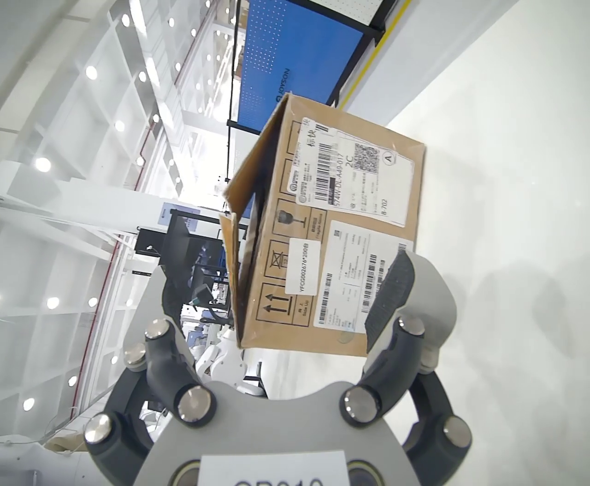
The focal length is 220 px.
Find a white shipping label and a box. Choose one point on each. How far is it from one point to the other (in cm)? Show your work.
White shipping label: pixel (359, 255), depth: about 21.5 cm
Box: pixel (320, 167), depth: about 21.5 cm
Offset in the image plane: about 9.4 cm
Depth offset = 21.5 - 21.5 = 0.0 cm
Distance = sqrt(offset in the image plane^2 + depth offset^2) = sqrt(9.4^2 + 0.0^2) = 9.4 cm
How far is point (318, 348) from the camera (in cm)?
19.7
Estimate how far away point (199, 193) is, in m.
5.710
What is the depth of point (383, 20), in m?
1.557
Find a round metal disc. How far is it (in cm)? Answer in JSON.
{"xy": [359, 402], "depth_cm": 5.6}
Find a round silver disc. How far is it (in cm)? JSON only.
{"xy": [195, 402], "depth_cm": 5.6}
